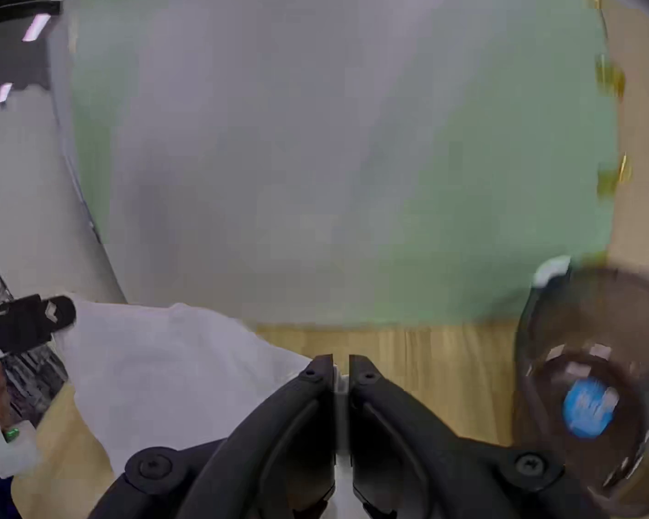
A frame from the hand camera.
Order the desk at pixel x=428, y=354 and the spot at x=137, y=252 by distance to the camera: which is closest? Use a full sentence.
In this photo, of the desk at pixel x=428, y=354 and the spot at x=137, y=252, the one closer to the camera is the desk at pixel x=428, y=354.
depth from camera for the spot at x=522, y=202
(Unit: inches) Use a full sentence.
Seen from the camera, the spot at x=522, y=202 lies at a depth of 12.8 inches.
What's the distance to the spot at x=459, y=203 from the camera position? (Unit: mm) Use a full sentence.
From the lens, the spot at x=459, y=203 is about 350 millimetres away.
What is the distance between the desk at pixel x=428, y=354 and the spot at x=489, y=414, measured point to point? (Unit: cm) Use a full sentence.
Taking depth into account, the desk at pixel x=428, y=354 and the spot at x=489, y=414 are 14.9 centimetres apart.
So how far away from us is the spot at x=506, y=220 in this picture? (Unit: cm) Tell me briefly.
The spot at x=506, y=220 is at a depth of 34.3 centimetres.
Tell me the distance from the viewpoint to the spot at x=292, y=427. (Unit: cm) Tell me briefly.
The depth of the spot at x=292, y=427 is 6.4 centimetres.
